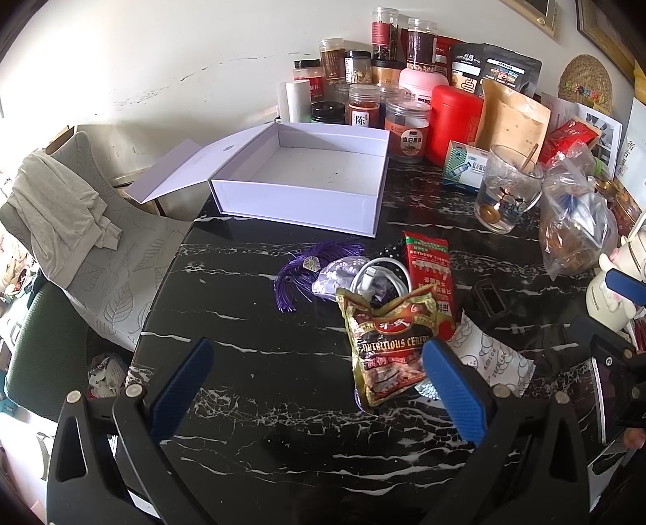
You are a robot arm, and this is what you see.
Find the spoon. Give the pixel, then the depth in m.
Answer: (x=490, y=214), 0.298 m
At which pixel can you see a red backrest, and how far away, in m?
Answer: I can't see the red backrest here.
